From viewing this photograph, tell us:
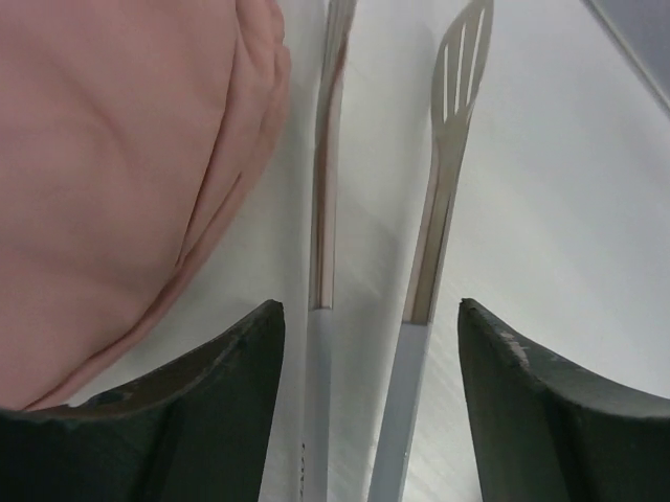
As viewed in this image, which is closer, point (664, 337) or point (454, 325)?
point (454, 325)

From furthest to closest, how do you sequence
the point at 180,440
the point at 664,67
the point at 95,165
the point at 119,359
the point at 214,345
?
the point at 664,67 → the point at 119,359 → the point at 95,165 → the point at 214,345 → the point at 180,440

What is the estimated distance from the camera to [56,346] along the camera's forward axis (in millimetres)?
129

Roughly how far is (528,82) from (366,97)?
0.097m

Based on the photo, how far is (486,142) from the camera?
21.1 centimetres

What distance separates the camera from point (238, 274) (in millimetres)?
163

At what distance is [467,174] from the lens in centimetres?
20.4

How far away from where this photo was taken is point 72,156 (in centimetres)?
12.4

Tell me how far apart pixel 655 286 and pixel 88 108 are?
271 millimetres

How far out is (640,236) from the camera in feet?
0.774

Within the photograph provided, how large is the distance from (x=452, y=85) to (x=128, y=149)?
147 millimetres

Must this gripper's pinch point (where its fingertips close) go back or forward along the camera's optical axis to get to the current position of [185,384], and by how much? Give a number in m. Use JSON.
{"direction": "back", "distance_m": 0.065}

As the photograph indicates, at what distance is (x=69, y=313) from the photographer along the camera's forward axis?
0.130 meters

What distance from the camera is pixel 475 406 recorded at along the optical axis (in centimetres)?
12.1

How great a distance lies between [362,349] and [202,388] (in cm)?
9.7

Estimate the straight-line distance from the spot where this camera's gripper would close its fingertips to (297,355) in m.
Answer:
0.034

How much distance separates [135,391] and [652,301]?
25.6 cm

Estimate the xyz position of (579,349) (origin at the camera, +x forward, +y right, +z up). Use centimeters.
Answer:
(20.7, 11.8, -4.8)

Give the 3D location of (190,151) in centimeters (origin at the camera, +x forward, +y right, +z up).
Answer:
(13.8, -4.2, 2.9)

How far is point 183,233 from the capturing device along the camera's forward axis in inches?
5.44

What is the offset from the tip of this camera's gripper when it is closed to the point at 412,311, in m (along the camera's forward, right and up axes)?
(0.032, 0.020, -0.005)

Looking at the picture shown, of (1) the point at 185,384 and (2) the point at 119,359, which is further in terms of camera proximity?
(2) the point at 119,359

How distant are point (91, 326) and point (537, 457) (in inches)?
4.66

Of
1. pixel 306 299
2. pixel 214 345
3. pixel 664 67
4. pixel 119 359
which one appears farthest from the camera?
pixel 664 67

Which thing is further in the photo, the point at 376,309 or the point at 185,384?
the point at 376,309

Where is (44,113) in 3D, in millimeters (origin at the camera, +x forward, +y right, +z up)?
(123, -74, 35)

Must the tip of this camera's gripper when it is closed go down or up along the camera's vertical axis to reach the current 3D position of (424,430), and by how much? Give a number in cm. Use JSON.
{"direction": "down", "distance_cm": 5.1}
